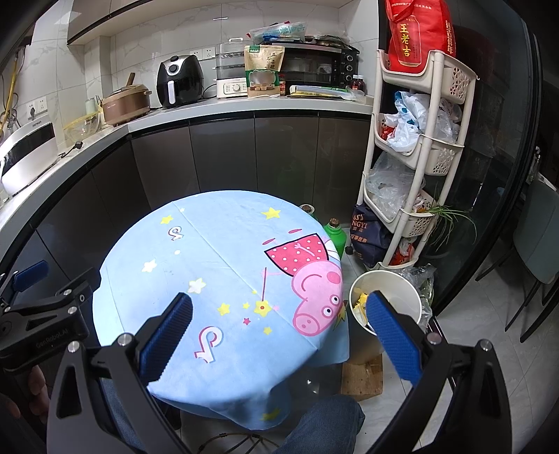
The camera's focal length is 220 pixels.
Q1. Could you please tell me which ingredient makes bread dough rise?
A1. Yeast, usually.

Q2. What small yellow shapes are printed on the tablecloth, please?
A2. Stars.

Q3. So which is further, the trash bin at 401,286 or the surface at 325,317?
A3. the trash bin at 401,286

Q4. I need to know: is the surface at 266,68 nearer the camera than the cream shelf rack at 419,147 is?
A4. no

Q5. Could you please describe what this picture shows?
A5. It shows a kitchen with a curved counter of appliances, a round table with a light blue cloth, a tiered storage rack, and black robotic arms in the foreground.

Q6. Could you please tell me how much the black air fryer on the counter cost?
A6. Sorry, the photo can't tell me that.

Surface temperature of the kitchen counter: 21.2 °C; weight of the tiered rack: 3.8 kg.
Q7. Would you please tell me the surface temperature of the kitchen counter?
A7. It is 21.2 °C.

